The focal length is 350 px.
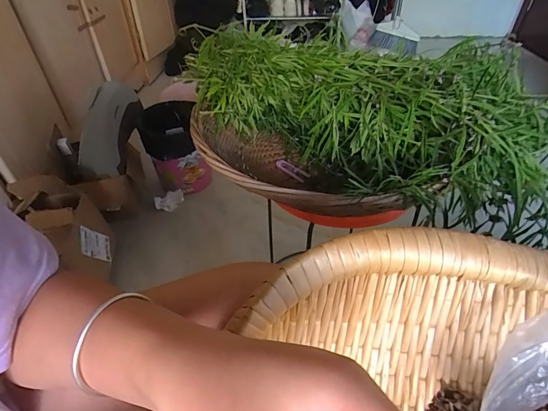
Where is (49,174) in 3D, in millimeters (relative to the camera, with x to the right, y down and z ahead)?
(-594, -83, 921)

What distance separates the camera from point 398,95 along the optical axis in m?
0.51

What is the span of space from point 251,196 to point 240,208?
61mm

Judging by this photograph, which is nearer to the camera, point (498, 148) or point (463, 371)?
point (463, 371)

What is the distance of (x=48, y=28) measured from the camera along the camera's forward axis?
123.1cm

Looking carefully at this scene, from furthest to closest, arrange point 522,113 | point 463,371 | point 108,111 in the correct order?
point 108,111 > point 522,113 > point 463,371

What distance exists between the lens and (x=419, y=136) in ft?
1.68

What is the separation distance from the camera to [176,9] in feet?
7.58

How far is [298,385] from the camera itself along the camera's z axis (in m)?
0.12

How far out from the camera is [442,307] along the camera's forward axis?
0.27m

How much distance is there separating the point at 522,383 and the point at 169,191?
113.8 cm

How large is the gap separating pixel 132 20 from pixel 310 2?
113.0cm

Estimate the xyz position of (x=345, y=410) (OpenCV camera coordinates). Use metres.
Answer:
(0.024, 0.067, 0.114)

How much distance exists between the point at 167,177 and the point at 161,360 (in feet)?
3.67

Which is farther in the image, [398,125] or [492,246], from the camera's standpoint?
[398,125]

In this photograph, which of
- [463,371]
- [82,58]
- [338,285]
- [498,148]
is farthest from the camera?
[82,58]

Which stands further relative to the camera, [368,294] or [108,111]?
[108,111]

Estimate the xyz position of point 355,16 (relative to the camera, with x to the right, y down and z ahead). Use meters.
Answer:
(0.536, -1.243, 2.293)

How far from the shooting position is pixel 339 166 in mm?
565

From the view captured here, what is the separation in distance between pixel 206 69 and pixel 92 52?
1124mm

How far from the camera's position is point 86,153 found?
111.1 cm

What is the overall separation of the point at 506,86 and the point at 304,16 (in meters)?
2.00

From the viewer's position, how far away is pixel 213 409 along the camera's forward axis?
0.12 meters
